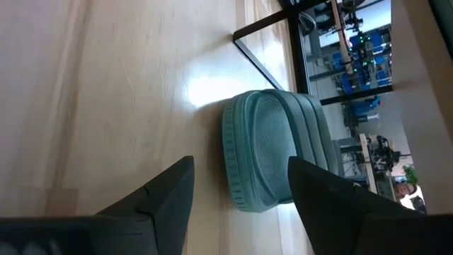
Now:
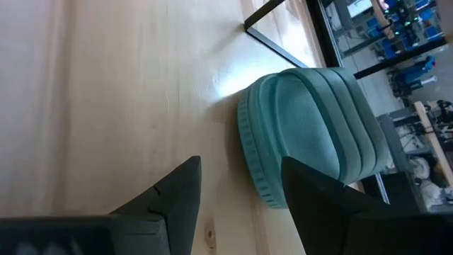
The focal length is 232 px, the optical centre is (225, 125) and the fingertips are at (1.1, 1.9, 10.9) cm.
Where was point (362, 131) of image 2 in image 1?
[321, 154]
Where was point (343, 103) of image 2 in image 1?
[310, 126]
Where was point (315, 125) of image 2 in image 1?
[282, 140]
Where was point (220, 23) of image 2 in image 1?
[215, 31]
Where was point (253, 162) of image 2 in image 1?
[231, 168]
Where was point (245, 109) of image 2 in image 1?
[231, 118]
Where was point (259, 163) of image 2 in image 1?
[237, 169]
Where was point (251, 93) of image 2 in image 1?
[237, 104]
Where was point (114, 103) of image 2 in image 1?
[117, 93]
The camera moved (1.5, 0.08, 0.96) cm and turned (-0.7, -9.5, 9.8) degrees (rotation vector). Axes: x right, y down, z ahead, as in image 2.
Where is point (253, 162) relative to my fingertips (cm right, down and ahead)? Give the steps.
Match in image 1: (231, 168)
Lens distortion: small
Corrected for the turn = (231, 168) rotated by (0.7, 9.5, -9.8) degrees = (277, 161)
Disparity in x = 277 - 253 = 24 px
Pixels from centre = 277 - 225 = 52 px
Depth = (focal length · move right - pixels from centre · move ahead) / disparity = (232 · 1.5 - 52 · 0.96) / 24 = (348 - 49.92) / 24 = 298.08 / 24 = 12.4 cm
Right of the camera = (x - centre x) · depth / focal length = (253 - 225) · 12.4 / 232 = 1.5 cm
Down from the camera = (y - centre y) · depth / focal length = (162 - 125) · 12.4 / 232 = 2.0 cm
From the fingertips = (right, down, depth) - fingertips = (1.5, 2.0, 12.4) - (1.1, 1.9, 10.9) = (0.4, 0.1, 1.5) cm
Would the fingertips close on that exact spot? maybe
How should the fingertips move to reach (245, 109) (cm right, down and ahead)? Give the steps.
Match in image 1: (231, 118)
Lens distortion: small
Corrected for the turn = (231, 118) rotated by (0.7, 9.5, -9.8) degrees = (268, 111)
Disparity in x = 268 - 245 = 23 px
Pixels from centre = 268 - 225 = 43 px
Depth = (focal length · move right - pixels from centre · move ahead) / disparity = (232 · 1.5 - 43 · 0.96) / 23 = (348 - 41.28) / 23 = 306.72 / 23 = 13.3 cm
Right of the camera = (x - centre x) · depth / focal length = (245 - 225) · 13.3 / 232 = 1.1 cm
Down from the camera = (y - centre y) · depth / focal length = (109 - 125) · 13.3 / 232 = -0.9 cm
From the fingertips = (right, down, depth) - fingertips = (1.1, -0.9, 13.3) - (1.1, 1.9, 10.9) = (0.0, -2.8, 2.4) cm
Would the fingertips close on that exact spot? no
